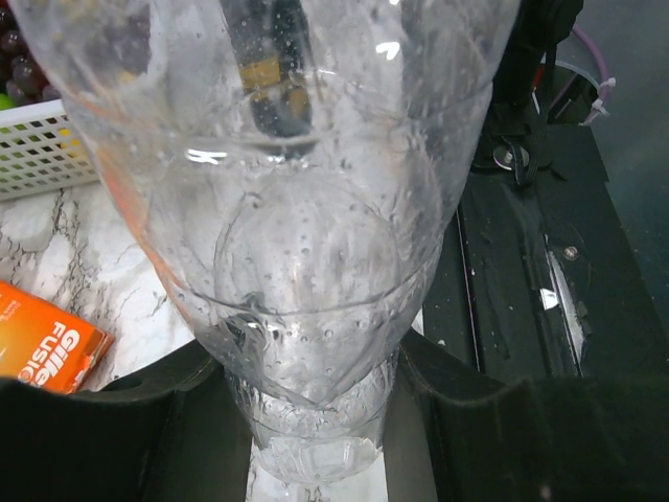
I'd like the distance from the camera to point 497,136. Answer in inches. ~14.2 in.
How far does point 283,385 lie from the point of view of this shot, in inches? ~3.1 in.
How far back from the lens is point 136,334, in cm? ~29.2 cm.
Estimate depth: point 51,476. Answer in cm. ~4.3 cm.
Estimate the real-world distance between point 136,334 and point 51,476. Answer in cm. ~27.7 cm.
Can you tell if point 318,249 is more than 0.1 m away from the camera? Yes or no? No.
